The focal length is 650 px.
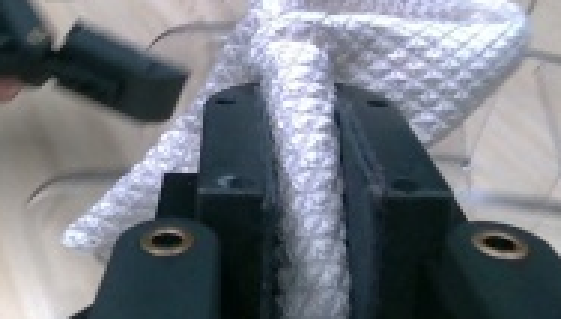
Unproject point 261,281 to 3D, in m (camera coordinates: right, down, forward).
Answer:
(-0.002, 0.014, 0.077)

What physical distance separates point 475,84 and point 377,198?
5.1cm

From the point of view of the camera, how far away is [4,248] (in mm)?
281

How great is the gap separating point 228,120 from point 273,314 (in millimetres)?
27

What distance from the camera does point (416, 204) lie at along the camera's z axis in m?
0.074

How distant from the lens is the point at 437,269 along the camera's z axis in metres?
0.075

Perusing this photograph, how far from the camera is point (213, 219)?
0.076 m

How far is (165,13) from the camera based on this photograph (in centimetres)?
41.4

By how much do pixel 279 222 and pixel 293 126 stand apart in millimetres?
14

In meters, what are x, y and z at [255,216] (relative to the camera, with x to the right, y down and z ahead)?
(-0.003, 0.006, 0.075)

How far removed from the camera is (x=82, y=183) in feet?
1.019

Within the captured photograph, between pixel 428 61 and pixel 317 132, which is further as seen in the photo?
pixel 428 61

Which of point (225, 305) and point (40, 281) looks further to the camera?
point (40, 281)

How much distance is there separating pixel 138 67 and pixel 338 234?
123 mm

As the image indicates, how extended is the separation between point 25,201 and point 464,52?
24.2 centimetres

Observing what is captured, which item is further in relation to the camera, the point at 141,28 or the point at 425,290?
the point at 141,28

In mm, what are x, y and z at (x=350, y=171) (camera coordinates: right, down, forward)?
(9, 1, 87)

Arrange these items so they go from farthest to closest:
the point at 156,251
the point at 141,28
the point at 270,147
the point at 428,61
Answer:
1. the point at 141,28
2. the point at 428,61
3. the point at 270,147
4. the point at 156,251

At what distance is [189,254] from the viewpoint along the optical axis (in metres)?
0.069

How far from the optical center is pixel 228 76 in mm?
125

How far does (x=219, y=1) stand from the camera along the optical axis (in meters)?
0.277

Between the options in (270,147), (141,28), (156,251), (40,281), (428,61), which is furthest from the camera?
(141,28)
